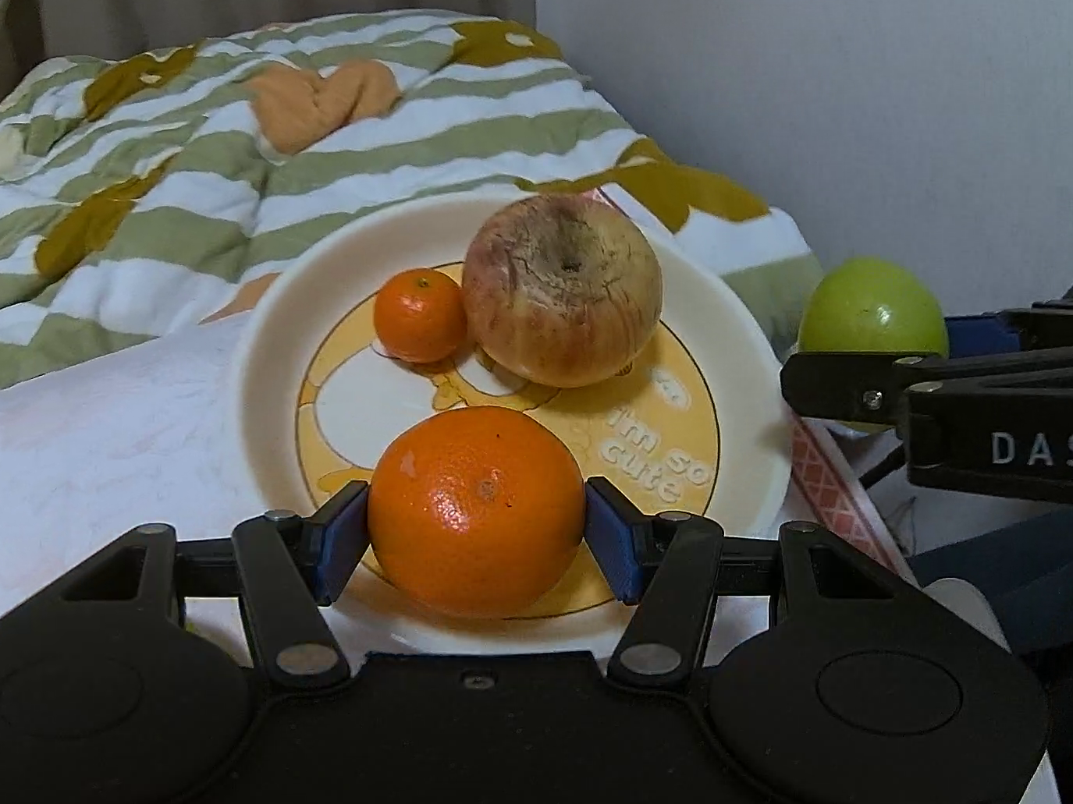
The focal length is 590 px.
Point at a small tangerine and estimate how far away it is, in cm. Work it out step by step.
Pixel: (419, 315)
Opposite edges: (415, 268), (423, 366)
Apparent size = √((423 − 415)² + (366 − 268)²) = 98 px
Real size ≈ 3.7 cm
Distance from the camera = focal length × real size ÷ apparent size = 590 × 3.7 ÷ 98 = 22.3 cm
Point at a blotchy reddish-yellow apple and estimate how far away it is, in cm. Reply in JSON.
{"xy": [563, 285], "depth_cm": 18.6}
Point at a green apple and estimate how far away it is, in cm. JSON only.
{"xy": [870, 304], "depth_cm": 13.8}
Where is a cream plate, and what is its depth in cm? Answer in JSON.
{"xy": [263, 331], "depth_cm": 20.4}
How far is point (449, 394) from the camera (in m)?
0.223
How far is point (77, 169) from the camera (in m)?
0.644
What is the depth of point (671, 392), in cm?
22.7
